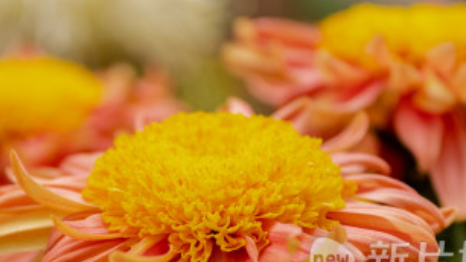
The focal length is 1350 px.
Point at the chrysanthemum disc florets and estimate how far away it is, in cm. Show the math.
Pixel: (215, 183)
Edge pixels: (87, 186), (340, 177)
Size in the image = √((340 − 87)² + (186 − 177)²) = 253 px
Physical size ≈ 4.1 cm
Distance = focal length × physical size ÷ size in the image = 1350 × 4.1 ÷ 253 = 21.9 cm
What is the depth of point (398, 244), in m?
0.22
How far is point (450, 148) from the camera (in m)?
0.26
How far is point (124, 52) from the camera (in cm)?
49.9
